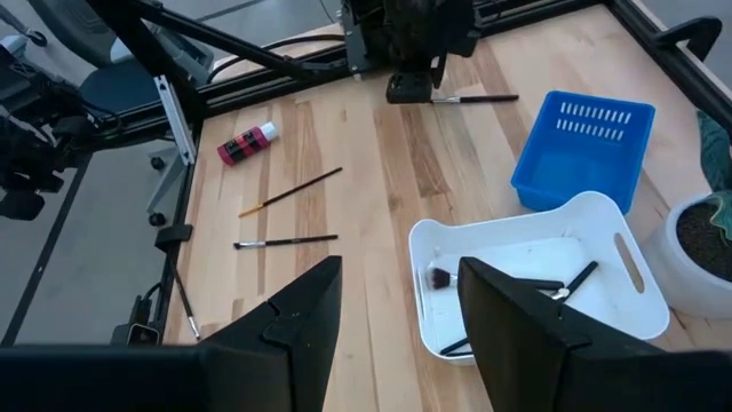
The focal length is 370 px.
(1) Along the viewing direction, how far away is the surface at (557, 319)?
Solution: Around 2.7 inches.
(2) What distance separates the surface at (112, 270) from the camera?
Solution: Maybe 69.2 inches.
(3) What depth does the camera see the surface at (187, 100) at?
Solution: Roughly 26.2 inches from the viewpoint.
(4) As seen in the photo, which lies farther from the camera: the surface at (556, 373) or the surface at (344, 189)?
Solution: I'd go with the surface at (344, 189).
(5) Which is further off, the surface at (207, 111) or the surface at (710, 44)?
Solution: Farther: the surface at (207, 111)
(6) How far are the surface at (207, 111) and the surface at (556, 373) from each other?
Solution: It's about 29.5 inches.
